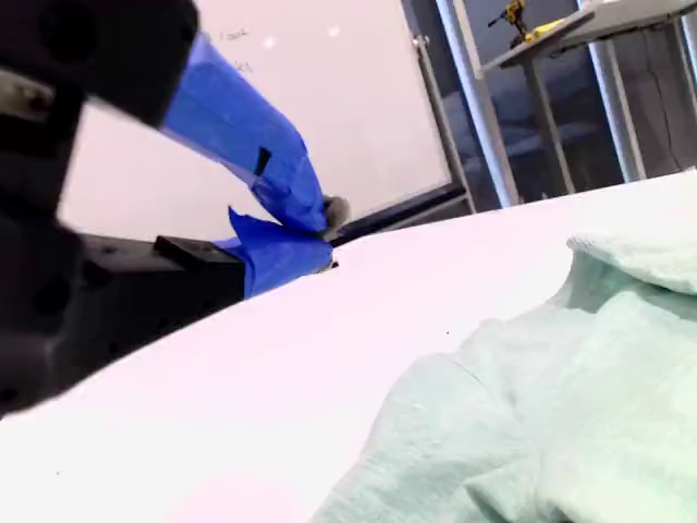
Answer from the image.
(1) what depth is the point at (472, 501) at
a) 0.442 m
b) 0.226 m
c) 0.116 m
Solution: c)
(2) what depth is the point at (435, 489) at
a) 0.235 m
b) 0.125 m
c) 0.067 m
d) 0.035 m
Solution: b)
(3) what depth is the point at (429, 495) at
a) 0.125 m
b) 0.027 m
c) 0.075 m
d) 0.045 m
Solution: a)
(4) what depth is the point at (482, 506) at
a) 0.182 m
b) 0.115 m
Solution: b)
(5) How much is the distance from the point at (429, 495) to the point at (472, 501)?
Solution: 0.013 m
